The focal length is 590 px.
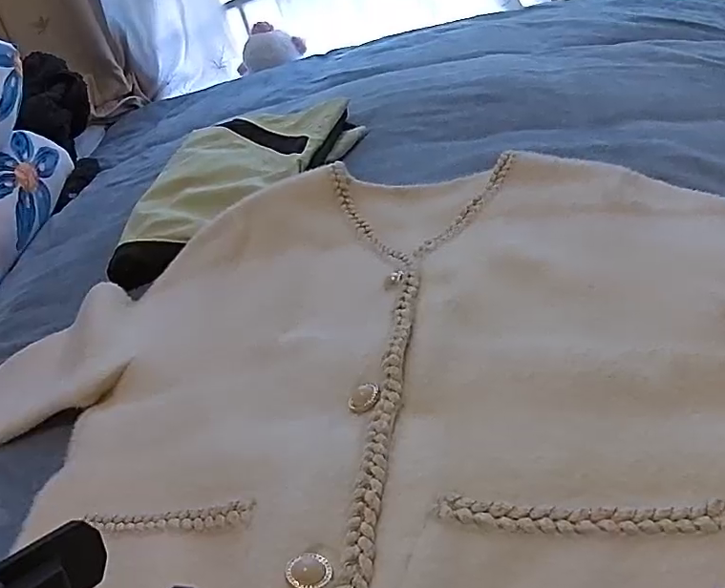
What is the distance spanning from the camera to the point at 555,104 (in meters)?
0.675

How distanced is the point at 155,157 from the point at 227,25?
2.043 feet

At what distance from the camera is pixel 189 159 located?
77.2 cm

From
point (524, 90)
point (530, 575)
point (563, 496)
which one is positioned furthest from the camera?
point (524, 90)

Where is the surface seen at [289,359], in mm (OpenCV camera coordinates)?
(-52, 46, 417)

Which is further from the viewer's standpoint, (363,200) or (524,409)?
(363,200)

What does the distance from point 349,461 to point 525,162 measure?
355mm

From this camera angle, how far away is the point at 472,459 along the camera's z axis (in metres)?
0.287

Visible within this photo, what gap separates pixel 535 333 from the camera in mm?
356

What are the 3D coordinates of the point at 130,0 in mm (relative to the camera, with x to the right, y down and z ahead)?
(-625, -793, 1321)

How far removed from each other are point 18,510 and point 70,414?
101 mm

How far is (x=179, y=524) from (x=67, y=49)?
1532mm

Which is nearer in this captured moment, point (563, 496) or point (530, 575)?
point (530, 575)

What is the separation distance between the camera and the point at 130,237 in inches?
26.40

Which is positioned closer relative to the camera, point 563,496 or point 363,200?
point 563,496

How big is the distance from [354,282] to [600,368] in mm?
222

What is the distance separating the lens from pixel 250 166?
721 millimetres

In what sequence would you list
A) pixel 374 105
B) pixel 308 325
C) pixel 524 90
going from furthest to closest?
1. pixel 374 105
2. pixel 524 90
3. pixel 308 325

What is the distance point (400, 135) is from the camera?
0.721 meters

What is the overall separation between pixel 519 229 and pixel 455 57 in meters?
0.599

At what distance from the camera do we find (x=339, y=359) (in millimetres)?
395

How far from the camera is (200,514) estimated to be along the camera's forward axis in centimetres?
31.1

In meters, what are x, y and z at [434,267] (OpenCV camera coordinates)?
(0.055, -0.021, 0.454)
